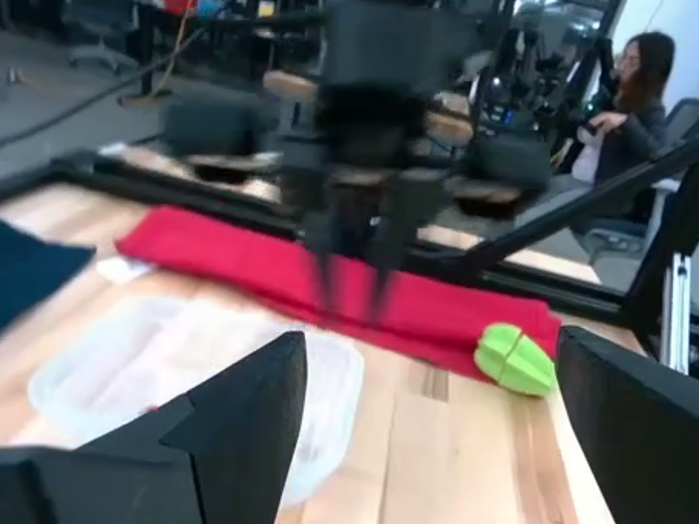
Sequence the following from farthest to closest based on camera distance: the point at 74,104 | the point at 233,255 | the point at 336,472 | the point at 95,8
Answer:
the point at 95,8, the point at 74,104, the point at 233,255, the point at 336,472

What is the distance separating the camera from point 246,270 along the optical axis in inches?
19.67

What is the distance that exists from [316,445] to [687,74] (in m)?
4.663

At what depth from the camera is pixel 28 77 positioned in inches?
162.80

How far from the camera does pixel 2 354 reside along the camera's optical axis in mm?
358

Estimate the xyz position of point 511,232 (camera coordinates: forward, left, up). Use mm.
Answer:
(567, -189, 35)

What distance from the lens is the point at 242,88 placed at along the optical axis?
4.440m

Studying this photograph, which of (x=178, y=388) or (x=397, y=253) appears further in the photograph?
(x=178, y=388)

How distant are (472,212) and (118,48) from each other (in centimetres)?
523.2

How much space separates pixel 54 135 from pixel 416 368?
133.35 inches

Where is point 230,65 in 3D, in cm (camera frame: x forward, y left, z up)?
(438.4, 102.5, 171.1)

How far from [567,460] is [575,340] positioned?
12.84 inches

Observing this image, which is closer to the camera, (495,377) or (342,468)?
(342,468)

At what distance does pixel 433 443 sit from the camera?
35.7 cm

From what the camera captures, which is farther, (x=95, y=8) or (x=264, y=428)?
(x=95, y=8)

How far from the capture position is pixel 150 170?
26.62 inches

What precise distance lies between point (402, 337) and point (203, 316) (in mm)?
181

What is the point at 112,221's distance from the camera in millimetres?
560

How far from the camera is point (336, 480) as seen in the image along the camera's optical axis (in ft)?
1.036

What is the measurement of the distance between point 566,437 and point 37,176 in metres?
0.621

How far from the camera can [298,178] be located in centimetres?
23.9

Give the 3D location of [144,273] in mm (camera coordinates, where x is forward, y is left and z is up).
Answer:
(483, 193, -11)

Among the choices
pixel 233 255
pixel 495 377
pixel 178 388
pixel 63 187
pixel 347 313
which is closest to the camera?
pixel 178 388
